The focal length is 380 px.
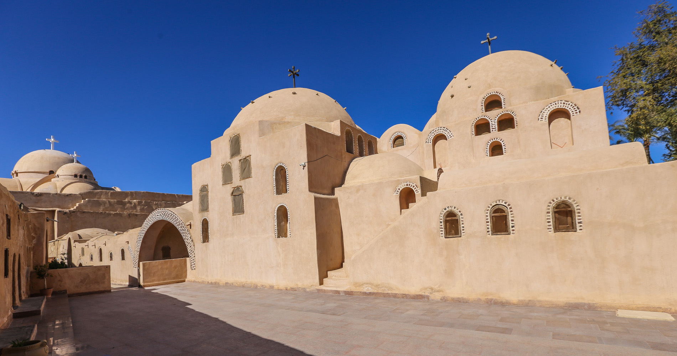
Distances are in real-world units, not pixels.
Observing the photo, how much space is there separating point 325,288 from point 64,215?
74.4ft

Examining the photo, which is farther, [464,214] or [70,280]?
[70,280]

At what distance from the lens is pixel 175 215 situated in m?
17.2

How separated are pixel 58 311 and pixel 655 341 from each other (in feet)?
41.6

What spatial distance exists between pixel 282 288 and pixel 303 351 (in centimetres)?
724

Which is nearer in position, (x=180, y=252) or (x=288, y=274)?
(x=288, y=274)

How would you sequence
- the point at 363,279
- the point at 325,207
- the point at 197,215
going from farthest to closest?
the point at 197,215, the point at 325,207, the point at 363,279

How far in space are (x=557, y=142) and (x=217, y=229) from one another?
1333 centimetres

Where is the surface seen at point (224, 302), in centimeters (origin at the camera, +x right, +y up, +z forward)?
(-330, -360, 1088)

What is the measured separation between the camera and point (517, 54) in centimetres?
1502

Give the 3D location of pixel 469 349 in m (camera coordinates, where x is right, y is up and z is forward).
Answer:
(1.95, -2.55, 5.57)

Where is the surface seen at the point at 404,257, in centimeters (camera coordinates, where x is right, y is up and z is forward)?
(177, -211, 1001)

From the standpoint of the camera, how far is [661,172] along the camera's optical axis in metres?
7.23

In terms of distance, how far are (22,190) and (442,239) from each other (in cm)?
3549

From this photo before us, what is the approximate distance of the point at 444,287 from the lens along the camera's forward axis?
937 centimetres

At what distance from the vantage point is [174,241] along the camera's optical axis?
20.6 meters

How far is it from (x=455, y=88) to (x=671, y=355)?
1214cm

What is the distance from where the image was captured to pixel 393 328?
6945mm

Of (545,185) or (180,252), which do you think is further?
(180,252)

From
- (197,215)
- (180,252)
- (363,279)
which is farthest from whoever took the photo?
(180,252)

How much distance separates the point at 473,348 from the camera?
221 inches

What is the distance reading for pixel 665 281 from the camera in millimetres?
7051

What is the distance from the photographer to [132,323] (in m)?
8.52
